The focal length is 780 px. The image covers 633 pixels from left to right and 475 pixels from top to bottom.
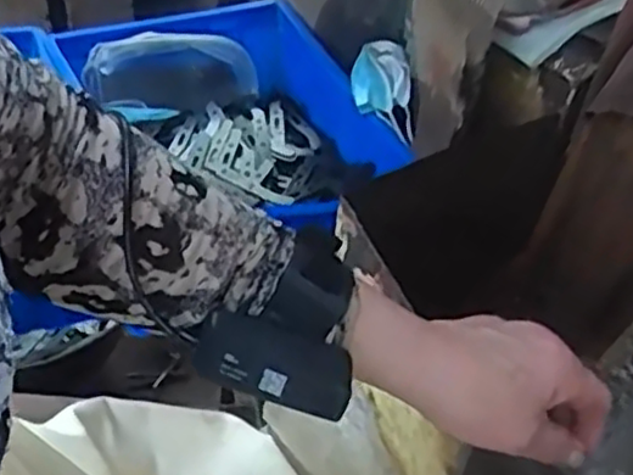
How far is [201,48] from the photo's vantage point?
36.98 inches

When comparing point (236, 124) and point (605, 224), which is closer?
point (605, 224)

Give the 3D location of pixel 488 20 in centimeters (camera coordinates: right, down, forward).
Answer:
(15.3, -19.3, 71.3)

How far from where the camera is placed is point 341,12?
883mm

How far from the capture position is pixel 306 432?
0.605m

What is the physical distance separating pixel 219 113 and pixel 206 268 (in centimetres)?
58.5

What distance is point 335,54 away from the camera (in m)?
0.894

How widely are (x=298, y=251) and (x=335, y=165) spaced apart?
1.794 feet

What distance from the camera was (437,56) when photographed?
27.23 inches

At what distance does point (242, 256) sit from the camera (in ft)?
1.186

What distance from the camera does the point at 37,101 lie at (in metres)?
0.317

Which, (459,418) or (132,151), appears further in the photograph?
(459,418)

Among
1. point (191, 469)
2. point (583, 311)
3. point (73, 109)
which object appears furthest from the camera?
point (583, 311)

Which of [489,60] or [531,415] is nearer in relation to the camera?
[531,415]

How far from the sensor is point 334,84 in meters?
0.891

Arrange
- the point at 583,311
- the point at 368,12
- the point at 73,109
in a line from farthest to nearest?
the point at 368,12 > the point at 583,311 > the point at 73,109

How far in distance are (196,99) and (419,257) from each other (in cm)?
34.1

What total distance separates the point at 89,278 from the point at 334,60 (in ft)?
1.952

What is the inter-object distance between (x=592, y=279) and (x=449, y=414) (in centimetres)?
34.4

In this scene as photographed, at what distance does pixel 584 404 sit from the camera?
434 mm

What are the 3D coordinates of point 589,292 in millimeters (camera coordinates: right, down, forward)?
(241, 49, 704)

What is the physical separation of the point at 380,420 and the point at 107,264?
11.37 inches

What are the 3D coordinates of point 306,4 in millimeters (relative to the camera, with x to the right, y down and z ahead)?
(-13, -276, 936)
